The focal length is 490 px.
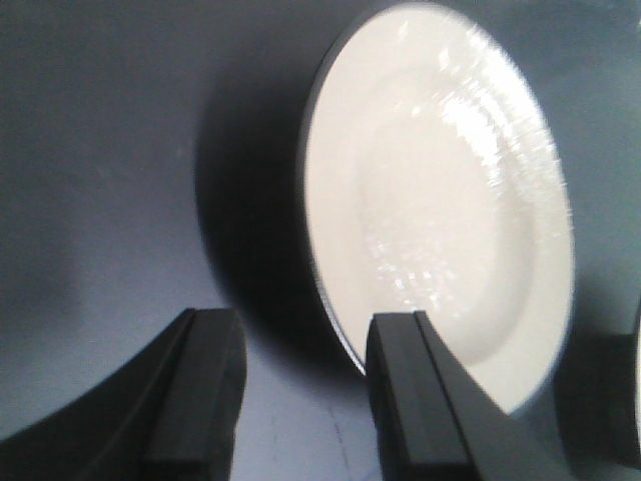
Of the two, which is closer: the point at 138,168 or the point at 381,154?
the point at 138,168

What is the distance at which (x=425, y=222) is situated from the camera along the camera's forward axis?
28.2cm

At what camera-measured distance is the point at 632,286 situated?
0.418m

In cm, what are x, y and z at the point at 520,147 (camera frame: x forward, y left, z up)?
(31.9, -13.6, 4.5)

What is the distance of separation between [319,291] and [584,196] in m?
0.375

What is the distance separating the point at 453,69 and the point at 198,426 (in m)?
0.270

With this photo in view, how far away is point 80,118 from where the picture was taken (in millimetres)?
207

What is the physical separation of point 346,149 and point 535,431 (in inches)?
10.17

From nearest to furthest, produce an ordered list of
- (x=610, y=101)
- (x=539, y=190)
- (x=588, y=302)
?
(x=539, y=190) < (x=588, y=302) < (x=610, y=101)

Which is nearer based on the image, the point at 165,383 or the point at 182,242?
the point at 165,383

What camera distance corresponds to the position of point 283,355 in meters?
0.238

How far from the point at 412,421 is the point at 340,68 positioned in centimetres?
19.1

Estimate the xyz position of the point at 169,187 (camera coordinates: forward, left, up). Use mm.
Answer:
(214, 60, 13)

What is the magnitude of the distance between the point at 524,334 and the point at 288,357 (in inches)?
5.60

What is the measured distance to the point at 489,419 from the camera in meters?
0.074

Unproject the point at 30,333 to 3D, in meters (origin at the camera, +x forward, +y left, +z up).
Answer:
(0.183, 0.102, -0.042)

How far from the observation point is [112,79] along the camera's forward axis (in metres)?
0.214

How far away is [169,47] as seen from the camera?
224 mm

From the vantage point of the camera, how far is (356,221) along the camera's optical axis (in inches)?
9.66

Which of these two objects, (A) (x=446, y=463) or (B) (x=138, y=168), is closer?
(A) (x=446, y=463)

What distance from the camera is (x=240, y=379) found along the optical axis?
0.334ft

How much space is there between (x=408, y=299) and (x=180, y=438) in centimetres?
21.1

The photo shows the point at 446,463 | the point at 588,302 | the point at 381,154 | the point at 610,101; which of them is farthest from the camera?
the point at 610,101
